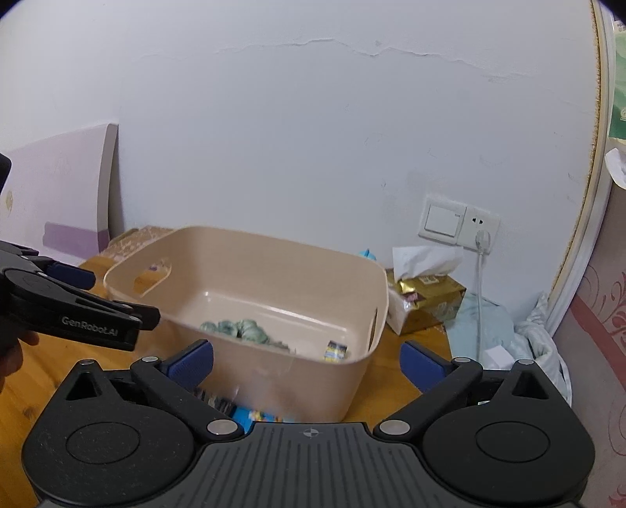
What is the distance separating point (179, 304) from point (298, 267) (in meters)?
0.19

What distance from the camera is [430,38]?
384 millimetres

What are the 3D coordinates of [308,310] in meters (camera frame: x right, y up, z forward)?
(-0.005, -0.050, 0.422)

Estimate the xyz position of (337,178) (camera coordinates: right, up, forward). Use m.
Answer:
(0.050, 0.193, 0.562)

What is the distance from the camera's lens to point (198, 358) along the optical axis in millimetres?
110

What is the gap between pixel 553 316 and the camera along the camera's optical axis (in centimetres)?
53.4

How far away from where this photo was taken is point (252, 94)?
0.51m

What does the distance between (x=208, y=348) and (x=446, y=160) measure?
0.55 m

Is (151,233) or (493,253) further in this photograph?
(151,233)

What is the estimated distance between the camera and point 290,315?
42.7 centimetres

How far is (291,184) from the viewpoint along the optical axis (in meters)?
0.59

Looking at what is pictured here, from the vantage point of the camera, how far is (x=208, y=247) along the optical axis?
16.54 inches

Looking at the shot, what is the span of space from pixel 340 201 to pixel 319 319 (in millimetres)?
273

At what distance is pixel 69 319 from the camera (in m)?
0.11

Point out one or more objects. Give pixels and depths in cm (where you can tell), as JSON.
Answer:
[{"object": "gold tissue pack", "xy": [427, 297], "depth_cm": 40.8}, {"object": "green scrunchie", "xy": [239, 328], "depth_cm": 36.2}, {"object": "small yellow-blue carton", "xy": [337, 350], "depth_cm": 35.0}, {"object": "plugged cable", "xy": [481, 235]}, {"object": "beige plastic bin", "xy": [274, 258], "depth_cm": 40.4}, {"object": "light blue cloth", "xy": [493, 328], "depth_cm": 50.2}]

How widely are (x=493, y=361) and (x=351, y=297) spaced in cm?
29.6

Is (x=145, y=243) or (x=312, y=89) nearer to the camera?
(x=312, y=89)

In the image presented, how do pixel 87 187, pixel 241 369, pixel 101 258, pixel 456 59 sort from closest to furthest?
pixel 241 369 < pixel 456 59 < pixel 101 258 < pixel 87 187
